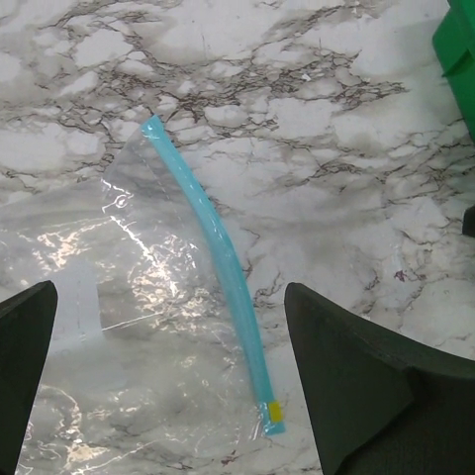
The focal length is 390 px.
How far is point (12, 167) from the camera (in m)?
0.364
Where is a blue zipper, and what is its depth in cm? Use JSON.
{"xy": [222, 249], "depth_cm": 27.0}
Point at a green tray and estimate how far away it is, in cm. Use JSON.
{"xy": [466, 40], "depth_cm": 30.0}
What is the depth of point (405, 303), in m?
0.310
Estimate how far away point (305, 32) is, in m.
0.369
